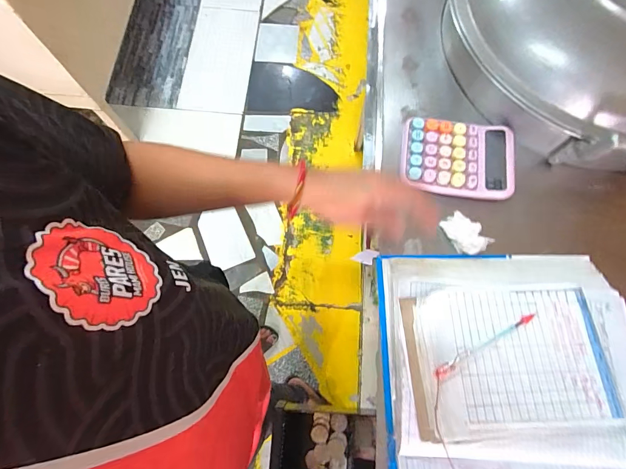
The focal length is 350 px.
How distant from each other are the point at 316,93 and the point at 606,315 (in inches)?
59.64

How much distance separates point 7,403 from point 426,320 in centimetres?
36.2

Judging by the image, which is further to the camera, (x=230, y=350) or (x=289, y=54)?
(x=289, y=54)

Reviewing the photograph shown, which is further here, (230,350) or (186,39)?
(186,39)

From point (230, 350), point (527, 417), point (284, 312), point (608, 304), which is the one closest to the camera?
point (230, 350)

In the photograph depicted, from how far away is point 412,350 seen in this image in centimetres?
39.3

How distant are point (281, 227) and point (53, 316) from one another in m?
1.232

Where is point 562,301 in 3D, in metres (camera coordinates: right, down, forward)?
(0.288, 0.078, 0.407)

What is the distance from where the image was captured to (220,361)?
28.3cm

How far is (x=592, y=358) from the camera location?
15.25 inches

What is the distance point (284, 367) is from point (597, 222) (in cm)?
103.7

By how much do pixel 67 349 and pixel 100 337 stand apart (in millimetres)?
17

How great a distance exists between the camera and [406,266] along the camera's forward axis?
437 millimetres

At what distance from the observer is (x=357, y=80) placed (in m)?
1.636

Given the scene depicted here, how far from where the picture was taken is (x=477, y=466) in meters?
0.377

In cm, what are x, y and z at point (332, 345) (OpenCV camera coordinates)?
(7.3, 40.8, 129.7)

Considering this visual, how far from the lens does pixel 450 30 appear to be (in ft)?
1.918

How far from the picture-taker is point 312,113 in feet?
5.201

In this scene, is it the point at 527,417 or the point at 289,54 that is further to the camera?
the point at 289,54

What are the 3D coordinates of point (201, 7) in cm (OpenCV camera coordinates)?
(-57.6, -117.6, 182.1)

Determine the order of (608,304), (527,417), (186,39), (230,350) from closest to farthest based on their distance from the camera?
1. (230,350)
2. (527,417)
3. (608,304)
4. (186,39)

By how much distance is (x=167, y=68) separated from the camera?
1675 mm

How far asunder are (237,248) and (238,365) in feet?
3.573
